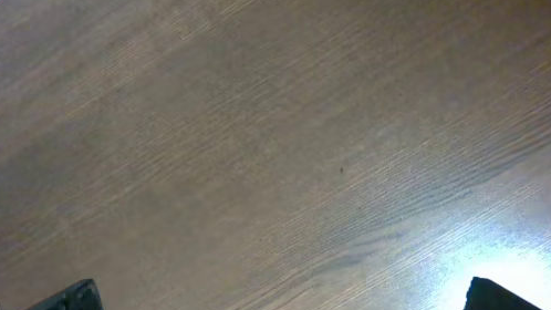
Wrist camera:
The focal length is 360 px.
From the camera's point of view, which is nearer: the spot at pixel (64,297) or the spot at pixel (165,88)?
The spot at pixel (64,297).
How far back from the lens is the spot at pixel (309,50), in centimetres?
Around 35.9 cm.
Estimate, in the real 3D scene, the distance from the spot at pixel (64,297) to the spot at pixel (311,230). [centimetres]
Around 28.4 cm.
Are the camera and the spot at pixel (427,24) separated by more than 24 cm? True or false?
True.
